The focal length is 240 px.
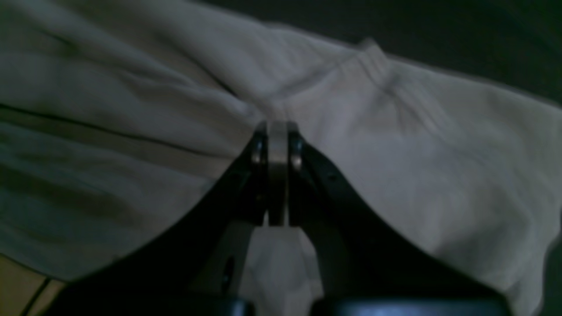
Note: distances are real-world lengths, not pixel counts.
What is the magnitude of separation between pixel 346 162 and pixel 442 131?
0.245 ft

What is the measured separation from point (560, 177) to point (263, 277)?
0.245 m

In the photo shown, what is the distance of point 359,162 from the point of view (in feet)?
0.570

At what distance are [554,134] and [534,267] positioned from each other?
0.109m

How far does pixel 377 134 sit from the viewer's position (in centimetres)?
17.2

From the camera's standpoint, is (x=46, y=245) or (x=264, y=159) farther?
(x=46, y=245)

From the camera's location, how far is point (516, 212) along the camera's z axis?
0.187 metres

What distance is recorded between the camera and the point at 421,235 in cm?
18.4

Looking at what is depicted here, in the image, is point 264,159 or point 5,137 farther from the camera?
point 5,137

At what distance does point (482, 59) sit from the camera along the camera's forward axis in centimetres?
17.2

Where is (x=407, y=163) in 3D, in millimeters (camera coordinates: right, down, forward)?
(92, 4, 176)

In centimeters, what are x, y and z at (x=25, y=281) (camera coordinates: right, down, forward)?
(-18.4, 8.8, 16.9)

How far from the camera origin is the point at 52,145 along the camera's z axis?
0.159 meters

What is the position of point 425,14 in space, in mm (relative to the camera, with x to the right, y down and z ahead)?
(100, -100, 165)

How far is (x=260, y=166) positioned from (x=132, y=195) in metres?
0.123

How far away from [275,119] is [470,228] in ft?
0.569

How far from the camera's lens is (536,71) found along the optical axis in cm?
17.5

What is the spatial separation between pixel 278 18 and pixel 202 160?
108 millimetres

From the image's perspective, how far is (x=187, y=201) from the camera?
0.168m

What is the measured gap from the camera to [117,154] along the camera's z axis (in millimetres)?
162
